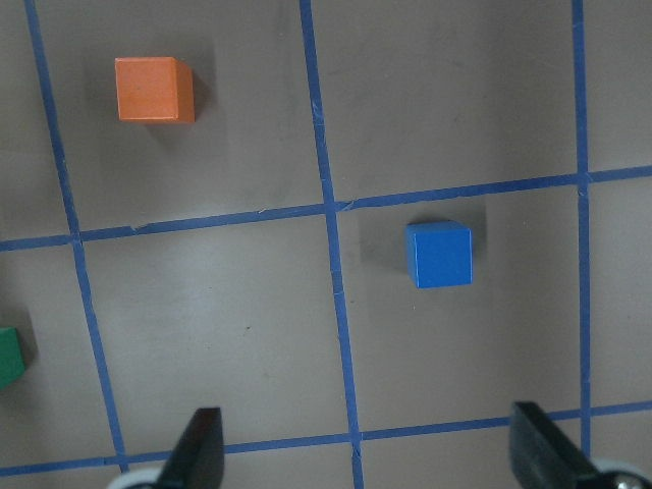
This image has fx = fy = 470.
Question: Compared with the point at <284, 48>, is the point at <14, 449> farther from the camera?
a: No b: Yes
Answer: b

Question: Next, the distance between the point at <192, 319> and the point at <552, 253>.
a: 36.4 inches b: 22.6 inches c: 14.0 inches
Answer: c

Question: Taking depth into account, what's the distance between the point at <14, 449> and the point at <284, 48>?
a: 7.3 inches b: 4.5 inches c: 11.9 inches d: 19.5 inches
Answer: d

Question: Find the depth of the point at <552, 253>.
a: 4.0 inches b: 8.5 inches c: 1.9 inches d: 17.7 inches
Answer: d

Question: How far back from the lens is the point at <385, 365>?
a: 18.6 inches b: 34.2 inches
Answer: a

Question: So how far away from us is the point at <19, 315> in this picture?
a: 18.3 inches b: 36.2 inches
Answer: a

